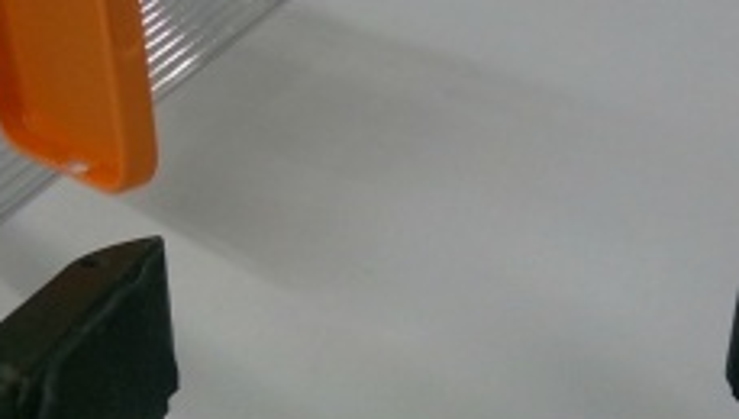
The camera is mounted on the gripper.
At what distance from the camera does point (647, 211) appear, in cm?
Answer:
24.9 cm.
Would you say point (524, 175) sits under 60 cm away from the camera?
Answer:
Yes.
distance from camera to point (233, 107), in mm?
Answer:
324 mm.
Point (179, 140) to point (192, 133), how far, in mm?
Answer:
6 mm.
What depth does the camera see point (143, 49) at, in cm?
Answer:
18.0 cm.
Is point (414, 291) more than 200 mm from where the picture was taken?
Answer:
Yes.
